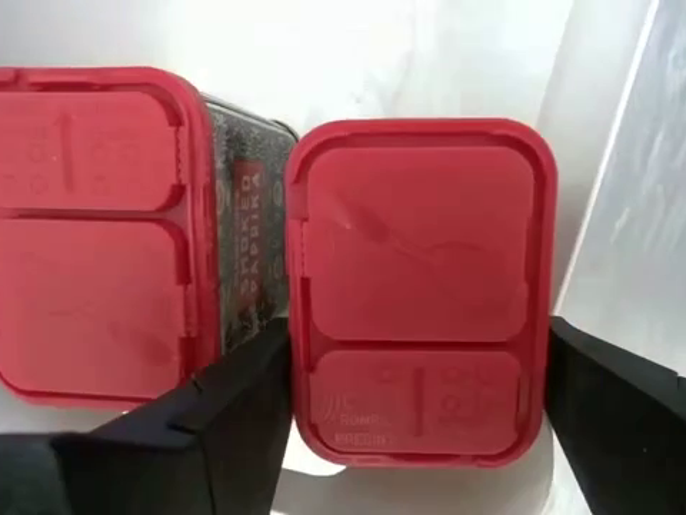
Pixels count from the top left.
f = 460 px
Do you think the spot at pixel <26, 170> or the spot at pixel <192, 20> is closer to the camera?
spot at pixel <26, 170>
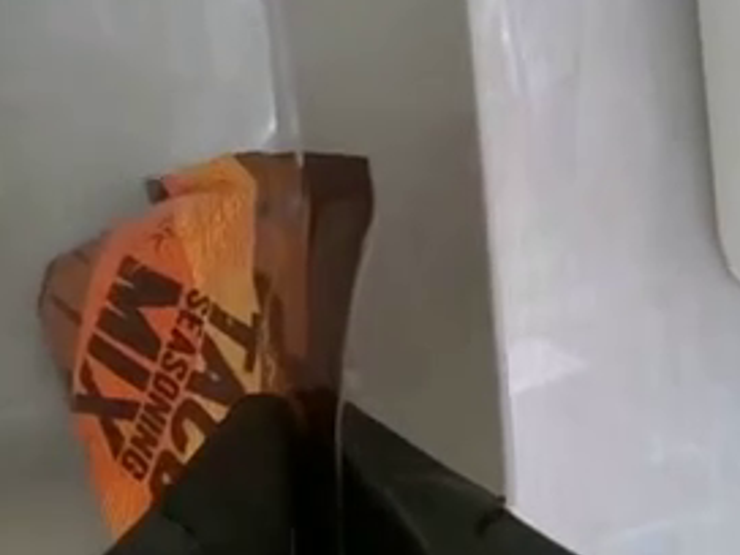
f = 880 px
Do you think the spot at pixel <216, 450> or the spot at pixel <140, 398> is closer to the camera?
spot at pixel <216, 450>
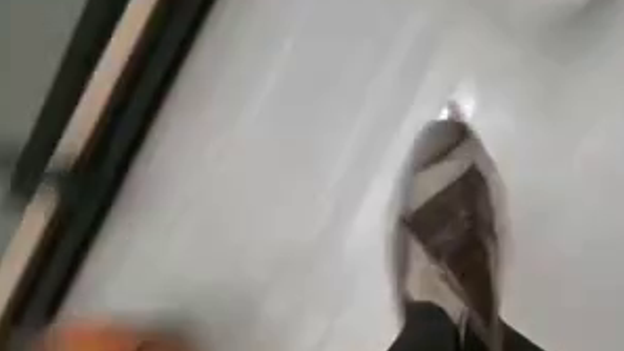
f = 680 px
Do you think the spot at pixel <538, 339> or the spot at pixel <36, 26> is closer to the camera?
spot at pixel <538, 339>
